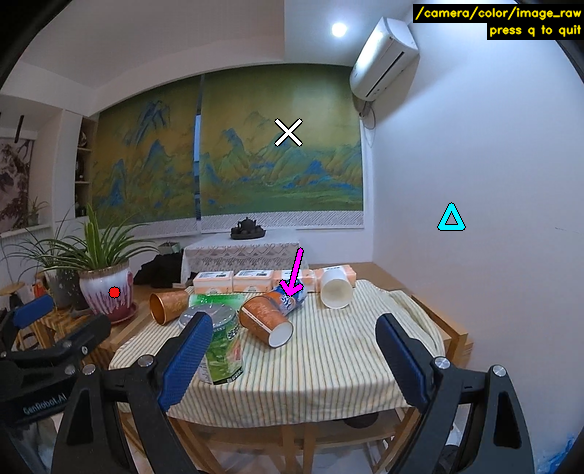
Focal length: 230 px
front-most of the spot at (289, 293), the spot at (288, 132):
the spot at (289, 293)
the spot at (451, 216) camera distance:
882 mm
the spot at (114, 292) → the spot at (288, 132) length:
1853 mm
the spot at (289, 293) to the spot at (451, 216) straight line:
913 mm
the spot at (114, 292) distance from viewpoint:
408 mm
